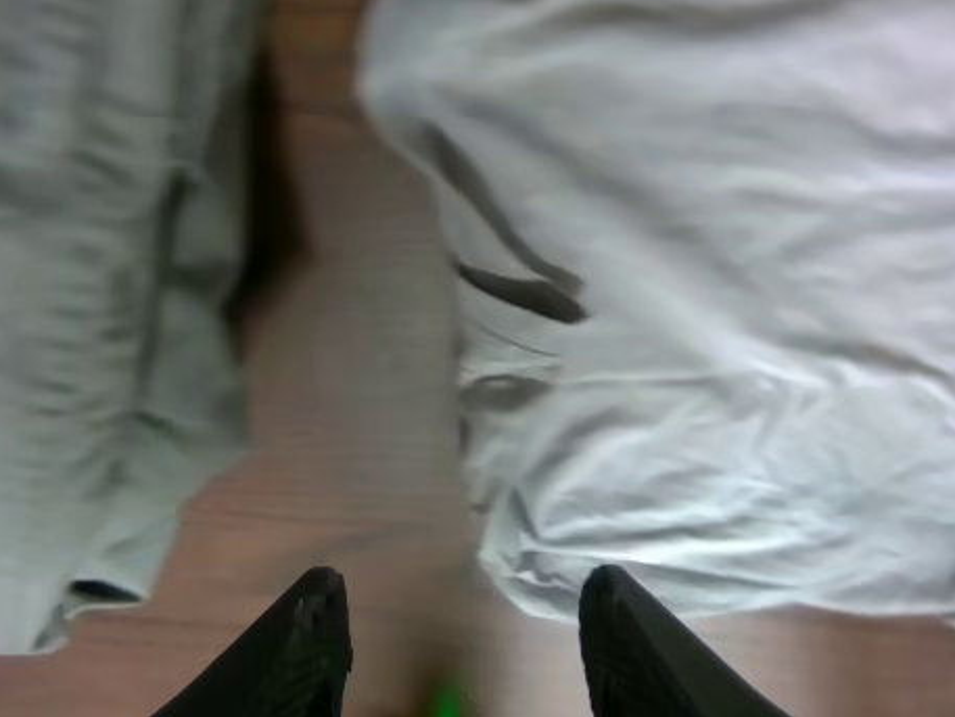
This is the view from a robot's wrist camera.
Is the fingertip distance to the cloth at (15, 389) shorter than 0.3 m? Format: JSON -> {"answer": true}
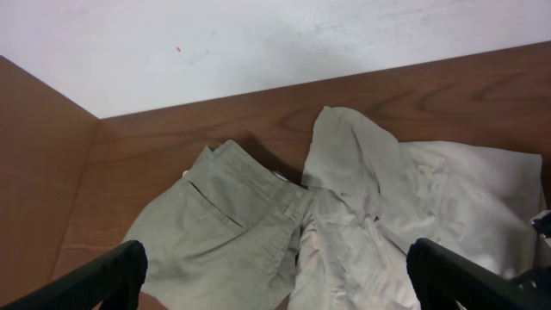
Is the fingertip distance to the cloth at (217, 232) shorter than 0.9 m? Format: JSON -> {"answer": true}
